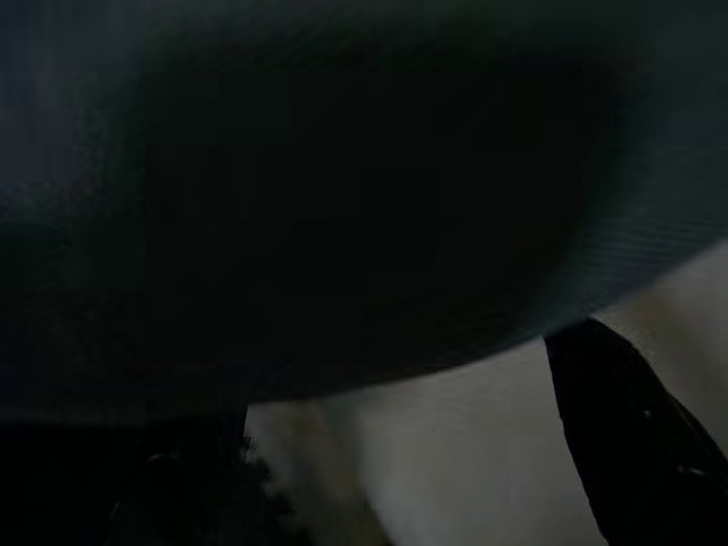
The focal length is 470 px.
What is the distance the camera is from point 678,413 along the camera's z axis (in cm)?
6.9

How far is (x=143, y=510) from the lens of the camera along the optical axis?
0.205 feet

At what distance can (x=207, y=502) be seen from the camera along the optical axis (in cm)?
6.9

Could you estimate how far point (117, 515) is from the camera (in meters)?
0.060

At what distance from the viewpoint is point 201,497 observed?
0.225 feet
